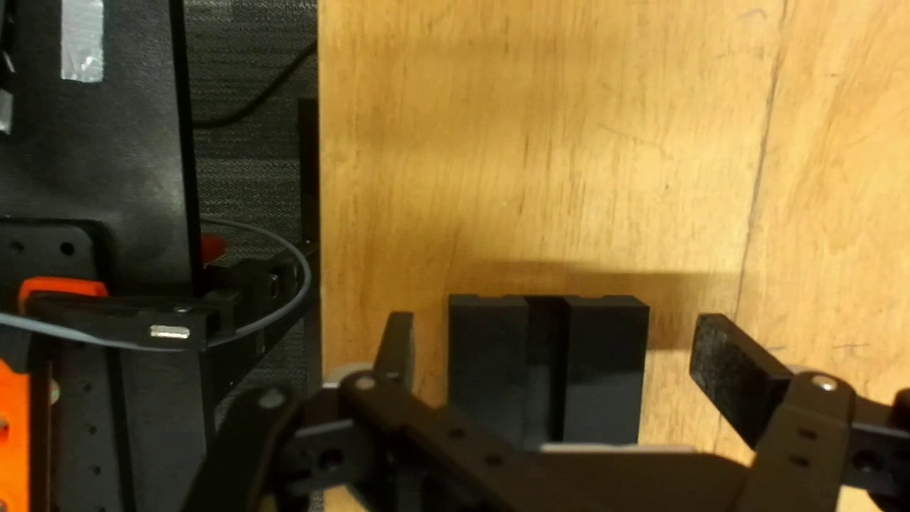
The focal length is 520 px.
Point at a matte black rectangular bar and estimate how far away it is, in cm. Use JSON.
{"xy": [488, 321], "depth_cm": 16.6}
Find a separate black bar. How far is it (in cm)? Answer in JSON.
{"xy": [608, 321], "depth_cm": 16.6}
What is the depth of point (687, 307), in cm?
18.0
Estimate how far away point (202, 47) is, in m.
1.03
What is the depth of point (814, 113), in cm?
16.8
